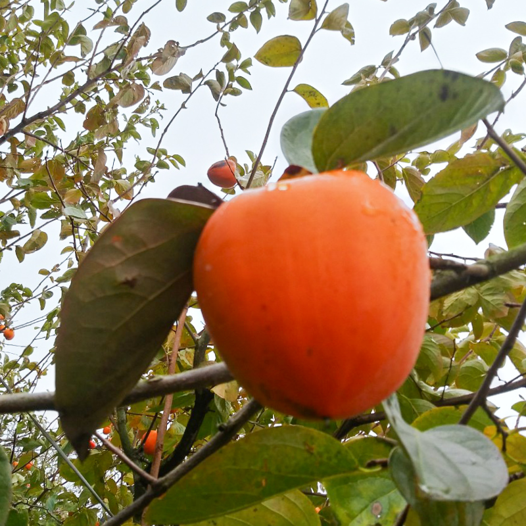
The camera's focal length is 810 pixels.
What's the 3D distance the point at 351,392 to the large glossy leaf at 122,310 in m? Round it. 0.08 m
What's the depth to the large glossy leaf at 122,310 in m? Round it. 0.27 m
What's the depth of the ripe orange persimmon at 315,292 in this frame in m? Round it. 0.23 m
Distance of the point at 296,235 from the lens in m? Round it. 0.23 m
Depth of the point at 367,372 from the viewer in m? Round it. 0.23 m
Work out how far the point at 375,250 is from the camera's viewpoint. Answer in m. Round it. 0.23 m
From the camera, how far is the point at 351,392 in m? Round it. 0.23 m
